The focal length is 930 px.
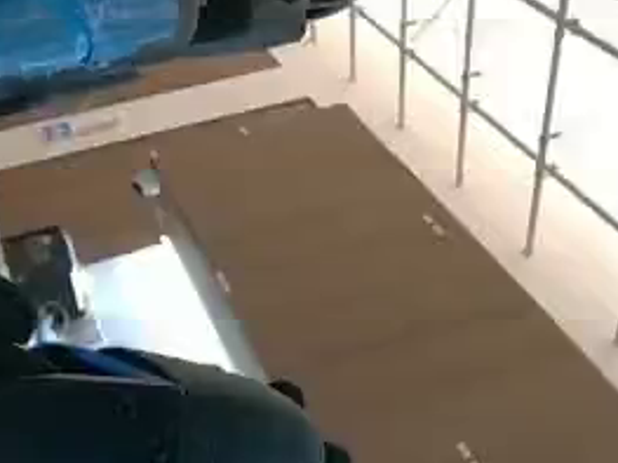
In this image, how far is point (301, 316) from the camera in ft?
10.234

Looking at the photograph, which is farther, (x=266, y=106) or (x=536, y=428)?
(x=266, y=106)

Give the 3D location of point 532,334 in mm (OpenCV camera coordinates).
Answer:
(712, 335, 3060)

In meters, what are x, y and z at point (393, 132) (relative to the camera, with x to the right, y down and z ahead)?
(0.379, -0.451, 4.311)

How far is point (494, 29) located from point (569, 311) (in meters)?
1.214

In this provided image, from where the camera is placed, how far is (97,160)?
4.075m

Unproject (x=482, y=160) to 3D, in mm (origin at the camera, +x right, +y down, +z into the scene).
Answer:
(730, -298, 4040)

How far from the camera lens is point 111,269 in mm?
3586

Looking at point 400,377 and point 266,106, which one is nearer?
point 400,377

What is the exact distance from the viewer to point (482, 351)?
9.817ft

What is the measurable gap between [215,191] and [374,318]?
96.0 centimetres

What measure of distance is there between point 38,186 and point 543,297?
2119mm

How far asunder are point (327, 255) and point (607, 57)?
3.892 feet

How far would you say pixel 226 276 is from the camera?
3.288 metres

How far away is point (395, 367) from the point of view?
2.925 meters

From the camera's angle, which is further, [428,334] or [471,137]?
[471,137]

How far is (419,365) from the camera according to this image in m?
2.937

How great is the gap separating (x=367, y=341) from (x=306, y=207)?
2.555ft

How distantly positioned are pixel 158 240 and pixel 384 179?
3.083ft

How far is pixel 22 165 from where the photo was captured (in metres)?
4.052

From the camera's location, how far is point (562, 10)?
3455 millimetres
